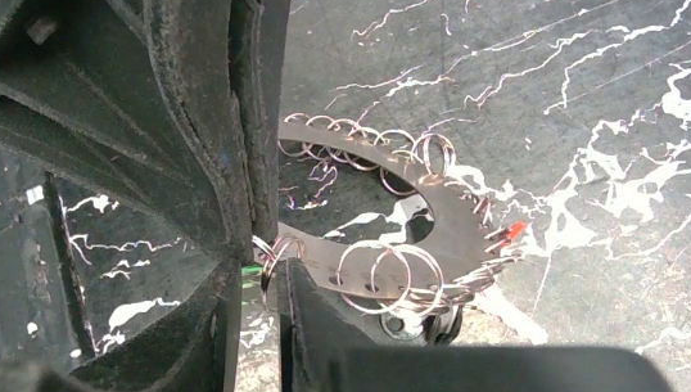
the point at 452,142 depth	28.9cm
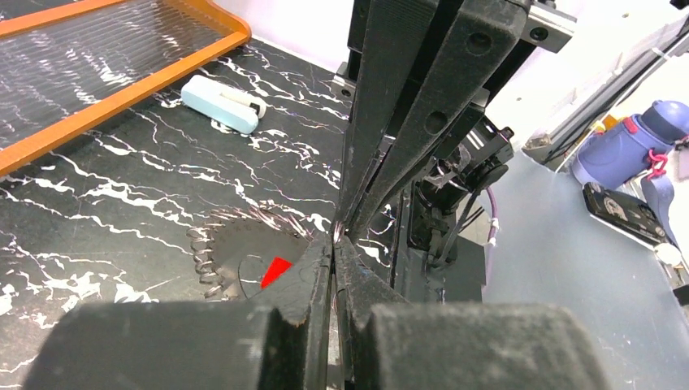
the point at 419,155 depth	14.6cm
